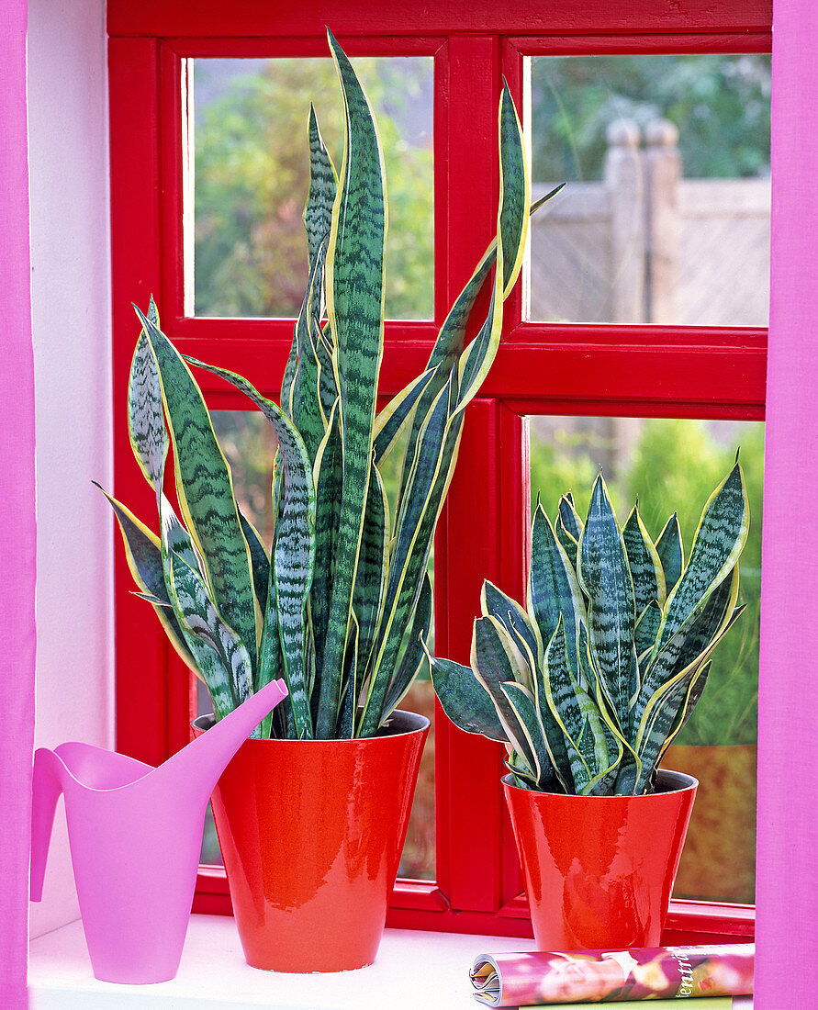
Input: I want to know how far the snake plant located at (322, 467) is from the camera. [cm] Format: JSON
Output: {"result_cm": 144.0}
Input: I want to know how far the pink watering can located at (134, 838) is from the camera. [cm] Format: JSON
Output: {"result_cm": 141.0}
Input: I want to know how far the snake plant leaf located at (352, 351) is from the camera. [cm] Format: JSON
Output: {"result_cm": 141.5}
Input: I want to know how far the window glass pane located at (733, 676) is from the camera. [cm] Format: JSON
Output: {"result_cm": 157.5}
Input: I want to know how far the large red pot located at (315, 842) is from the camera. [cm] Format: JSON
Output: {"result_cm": 142.4}
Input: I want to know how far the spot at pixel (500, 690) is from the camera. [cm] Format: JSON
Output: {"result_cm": 141.3}
